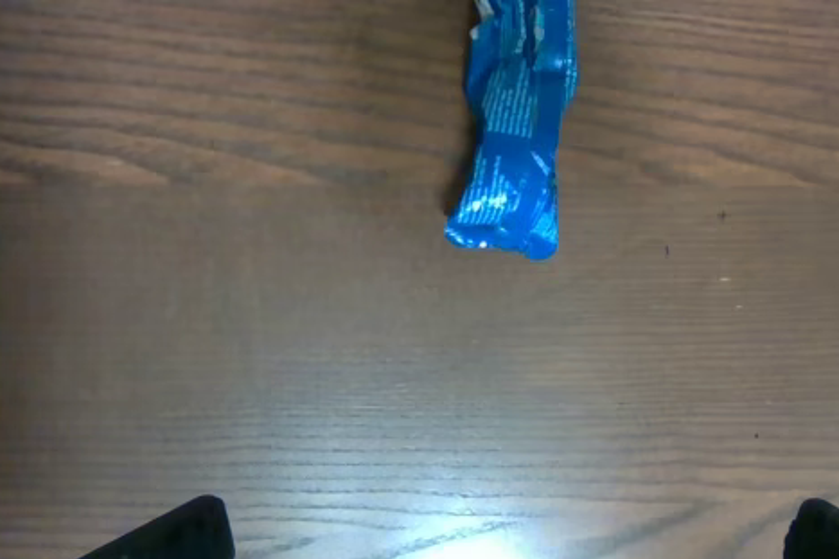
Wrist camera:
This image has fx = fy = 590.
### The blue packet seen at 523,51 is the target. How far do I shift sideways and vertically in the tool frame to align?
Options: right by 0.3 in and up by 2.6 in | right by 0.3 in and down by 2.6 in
right by 0.3 in and up by 2.6 in

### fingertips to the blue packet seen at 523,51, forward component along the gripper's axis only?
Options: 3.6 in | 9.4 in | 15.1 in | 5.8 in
9.4 in

